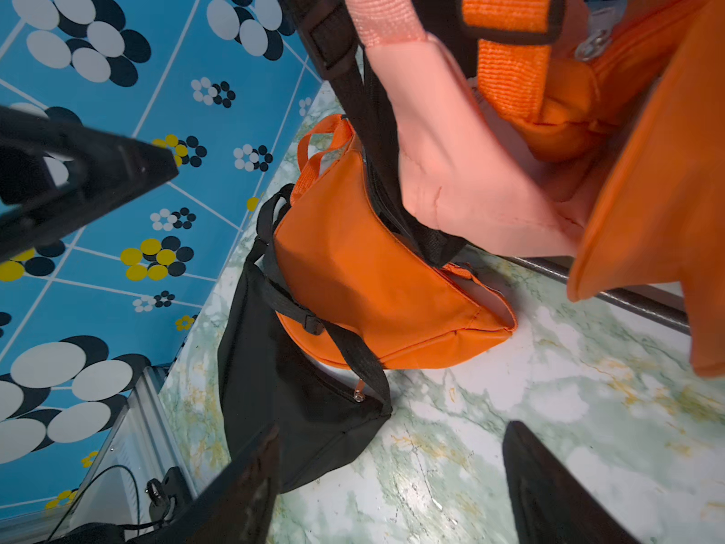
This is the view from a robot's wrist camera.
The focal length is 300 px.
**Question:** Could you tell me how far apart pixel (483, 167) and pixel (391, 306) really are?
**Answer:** Approximately 7.8 in.

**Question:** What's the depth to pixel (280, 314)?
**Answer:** About 13.4 in.

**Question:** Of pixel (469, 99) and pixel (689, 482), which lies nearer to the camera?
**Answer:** I'd say pixel (469, 99).

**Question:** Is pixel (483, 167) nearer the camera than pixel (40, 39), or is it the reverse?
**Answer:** That's pixel (483, 167).

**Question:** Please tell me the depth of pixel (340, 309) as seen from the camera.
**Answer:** The camera is 12.9 in from pixel (340, 309).

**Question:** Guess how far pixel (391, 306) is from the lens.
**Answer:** I'd say 12.0 in.

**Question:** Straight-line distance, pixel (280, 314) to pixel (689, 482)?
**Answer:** 13.7 in

